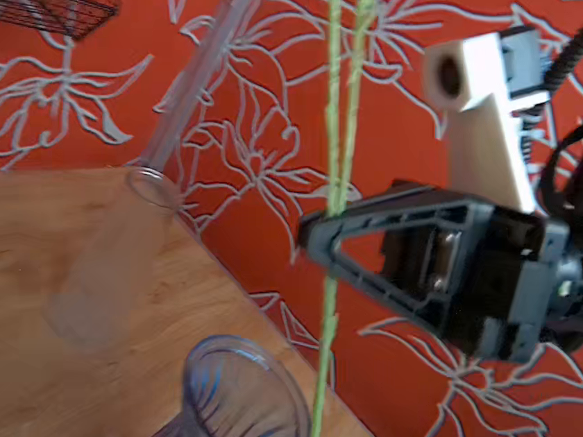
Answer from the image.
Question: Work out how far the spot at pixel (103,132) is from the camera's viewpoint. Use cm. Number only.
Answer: 81

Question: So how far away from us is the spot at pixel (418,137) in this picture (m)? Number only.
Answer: 0.73

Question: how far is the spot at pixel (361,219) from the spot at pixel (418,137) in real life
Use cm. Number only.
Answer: 54

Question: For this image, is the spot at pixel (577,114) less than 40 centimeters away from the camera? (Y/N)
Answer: N

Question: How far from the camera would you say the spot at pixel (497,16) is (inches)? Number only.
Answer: 26

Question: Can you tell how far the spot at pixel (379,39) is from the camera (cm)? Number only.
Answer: 73

